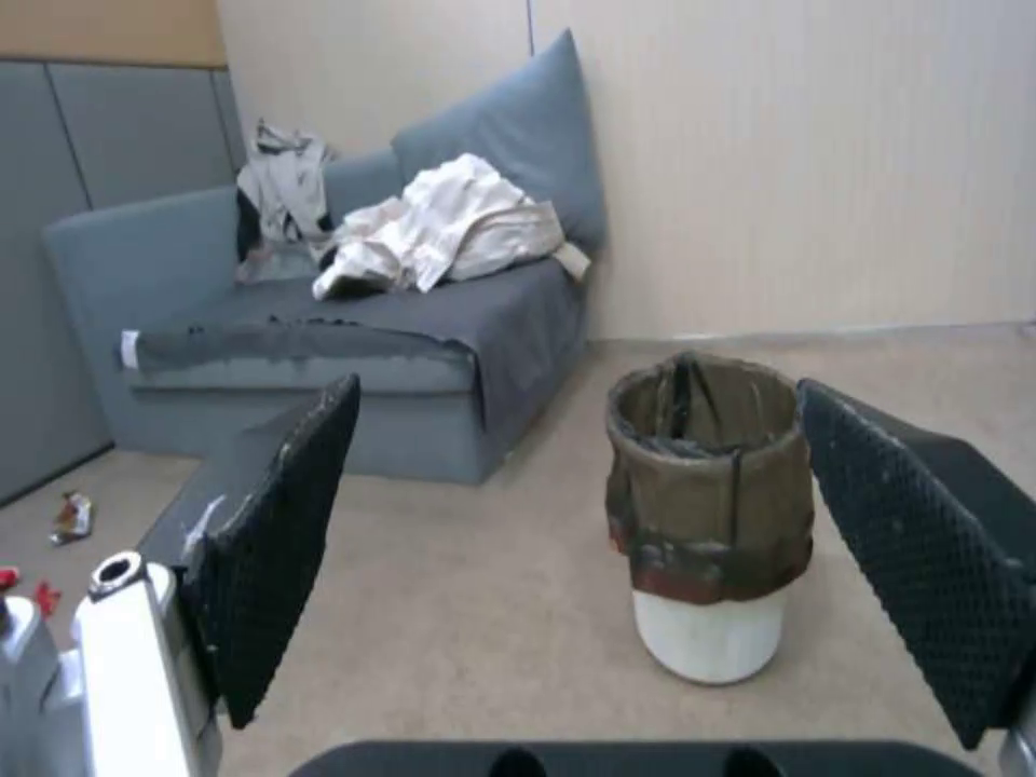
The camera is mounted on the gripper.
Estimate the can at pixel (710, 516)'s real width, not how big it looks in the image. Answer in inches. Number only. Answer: 9.5
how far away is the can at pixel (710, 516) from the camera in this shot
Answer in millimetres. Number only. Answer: 584
